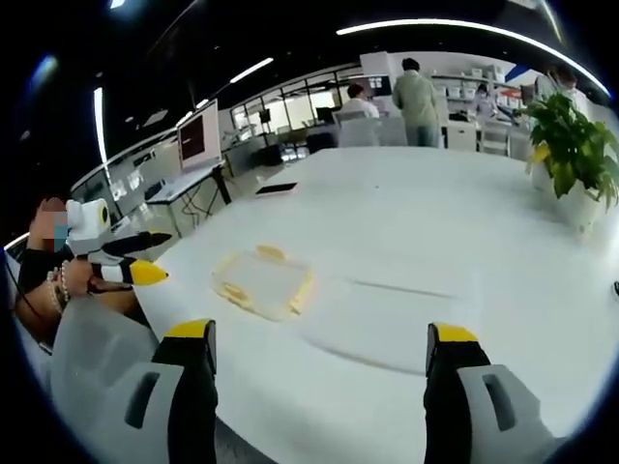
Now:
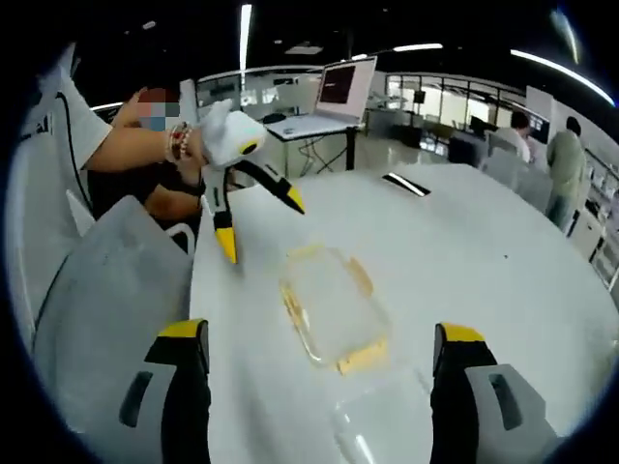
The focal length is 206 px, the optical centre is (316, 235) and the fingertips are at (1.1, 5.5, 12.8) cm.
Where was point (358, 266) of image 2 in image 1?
[265, 246]
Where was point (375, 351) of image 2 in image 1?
[308, 284]
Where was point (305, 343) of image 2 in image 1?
[261, 315]
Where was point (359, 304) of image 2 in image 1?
[280, 269]
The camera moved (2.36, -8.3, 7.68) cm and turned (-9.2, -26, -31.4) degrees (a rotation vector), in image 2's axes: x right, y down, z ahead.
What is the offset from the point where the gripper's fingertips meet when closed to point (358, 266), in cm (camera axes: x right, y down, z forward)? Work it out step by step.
In image 1: (265, 246)
Lens distortion: small
With the camera's turn undone = (265, 246) rotated by (9.2, 26, 31.4) degrees = (367, 211)
Disparity in y = 211 − 266 = -55 px
Pixels from centre = 211 − 235 = -24 px
Depth = (focal length × move down − pixels from centre × move ahead) ÷ disparity = (206 × (-8.3) − (-24) × 7.68) ÷ (-55) = (-1709.8 − (-184.32)) ÷ (-55) = -1525.48 ÷ (-55) = 27.7 cm
Right of the camera ≈ 5.8 cm
Down from the camera ≈ 4.3 cm
From the fingertips = (right, down, depth) − fingertips = (5.8, 4.3, 27.7) − (1.1, 5.5, 12.8) = (4.7, -1.2, 14.9) cm
Would closing now pinch that exact spot? no
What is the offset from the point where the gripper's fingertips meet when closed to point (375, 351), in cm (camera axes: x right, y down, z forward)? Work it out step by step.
In image 1: (308, 284)
Lens distortion: too large to triangulate
Depth ≈ 20.2 cm
Right of the camera ≈ 6.7 cm
Down from the camera ≈ 13.4 cm
From the fingertips = (right, down, depth) − fingertips = (6.7, 13.4, 20.2) − (1.1, 5.5, 12.8) = (5.6, 7.9, 7.4) cm
Would closing now pinch that exact spot? no
